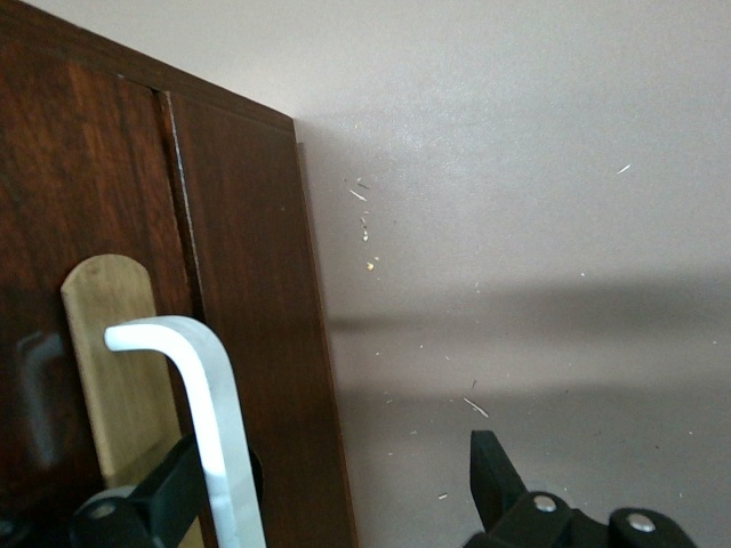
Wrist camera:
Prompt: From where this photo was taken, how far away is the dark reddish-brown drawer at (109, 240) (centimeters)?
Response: The dark reddish-brown drawer at (109, 240) sits about 13.5 centimeters away.

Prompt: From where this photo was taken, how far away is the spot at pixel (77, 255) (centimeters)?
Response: The spot at pixel (77, 255) sits about 12.5 centimeters away.

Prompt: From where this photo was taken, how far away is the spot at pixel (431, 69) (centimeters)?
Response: The spot at pixel (431, 69) sits about 24.1 centimeters away.

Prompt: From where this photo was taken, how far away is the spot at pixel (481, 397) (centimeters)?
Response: The spot at pixel (481, 397) sits about 25.9 centimeters away.

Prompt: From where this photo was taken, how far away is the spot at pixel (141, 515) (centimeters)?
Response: The spot at pixel (141, 515) sits about 11.1 centimeters away.

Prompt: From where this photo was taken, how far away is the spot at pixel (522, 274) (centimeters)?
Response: The spot at pixel (522, 274) sits about 24.2 centimeters away.

